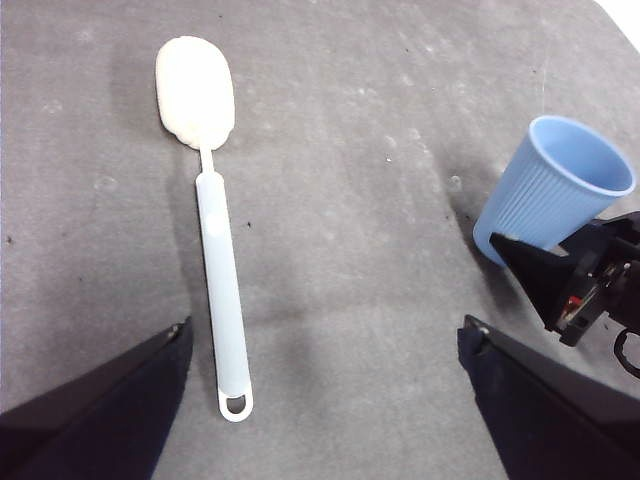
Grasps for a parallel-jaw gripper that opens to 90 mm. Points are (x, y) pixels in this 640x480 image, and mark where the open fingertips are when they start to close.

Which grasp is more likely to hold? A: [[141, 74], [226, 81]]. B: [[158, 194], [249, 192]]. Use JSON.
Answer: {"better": "B", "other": "off_balance"}

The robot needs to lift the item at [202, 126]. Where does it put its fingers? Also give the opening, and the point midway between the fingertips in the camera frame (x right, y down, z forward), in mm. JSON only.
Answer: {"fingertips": [[166, 162], [241, 164]], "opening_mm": 55, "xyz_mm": [-90, -57, 336]}

